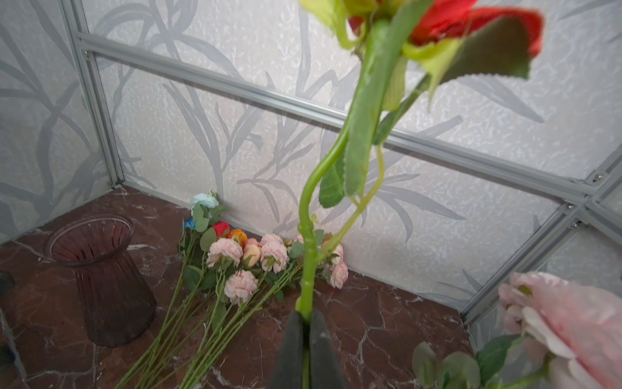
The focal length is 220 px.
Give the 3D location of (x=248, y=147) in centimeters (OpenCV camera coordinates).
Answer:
(-15.0, -12.6, 60.7)

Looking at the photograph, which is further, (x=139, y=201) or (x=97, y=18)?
(x=139, y=201)

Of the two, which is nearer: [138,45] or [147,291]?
[147,291]

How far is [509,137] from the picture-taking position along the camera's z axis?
436 mm

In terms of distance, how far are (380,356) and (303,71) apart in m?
0.608

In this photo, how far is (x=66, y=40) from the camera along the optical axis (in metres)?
0.557

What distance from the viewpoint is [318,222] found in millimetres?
653

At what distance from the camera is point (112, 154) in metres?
0.730

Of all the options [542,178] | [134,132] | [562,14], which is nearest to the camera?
[562,14]

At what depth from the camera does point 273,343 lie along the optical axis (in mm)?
454

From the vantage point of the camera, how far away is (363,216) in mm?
605

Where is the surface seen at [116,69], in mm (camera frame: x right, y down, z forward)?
(-510, -326, 600)

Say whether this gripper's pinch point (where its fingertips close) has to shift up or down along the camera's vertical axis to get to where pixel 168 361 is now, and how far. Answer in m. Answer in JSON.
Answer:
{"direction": "down", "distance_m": 0.226}

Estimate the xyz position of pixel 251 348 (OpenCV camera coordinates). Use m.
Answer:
(-0.102, 0.285, 0.438)

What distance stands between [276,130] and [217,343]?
45.8 cm

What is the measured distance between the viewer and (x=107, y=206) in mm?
650

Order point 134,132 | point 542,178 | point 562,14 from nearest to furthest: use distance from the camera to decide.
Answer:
point 562,14 → point 542,178 → point 134,132

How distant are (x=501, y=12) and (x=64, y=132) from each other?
917 millimetres

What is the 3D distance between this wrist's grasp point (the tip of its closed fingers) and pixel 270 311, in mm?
460

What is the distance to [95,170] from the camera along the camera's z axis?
71.8 centimetres

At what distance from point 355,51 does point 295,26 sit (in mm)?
470

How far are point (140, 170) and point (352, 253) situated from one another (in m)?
0.756

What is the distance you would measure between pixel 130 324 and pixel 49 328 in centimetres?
15.4

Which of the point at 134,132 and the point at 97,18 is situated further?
the point at 134,132

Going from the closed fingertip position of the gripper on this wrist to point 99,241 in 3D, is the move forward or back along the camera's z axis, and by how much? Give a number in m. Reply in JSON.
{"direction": "forward", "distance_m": 0.260}

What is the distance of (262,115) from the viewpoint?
21.88 inches

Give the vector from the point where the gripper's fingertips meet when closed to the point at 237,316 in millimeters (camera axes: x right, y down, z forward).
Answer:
(-134, 183, 359)
